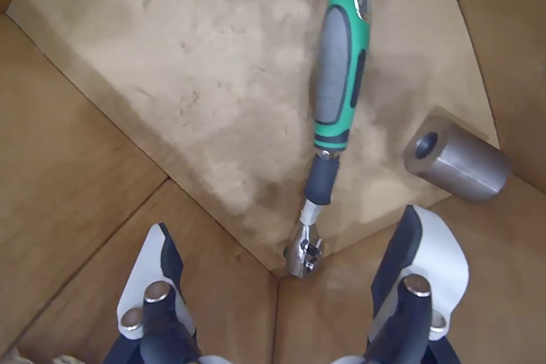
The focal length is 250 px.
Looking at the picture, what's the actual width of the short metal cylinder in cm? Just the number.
3.8
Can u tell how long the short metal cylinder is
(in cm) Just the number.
6.5
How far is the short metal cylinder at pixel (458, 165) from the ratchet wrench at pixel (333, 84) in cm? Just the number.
9.1
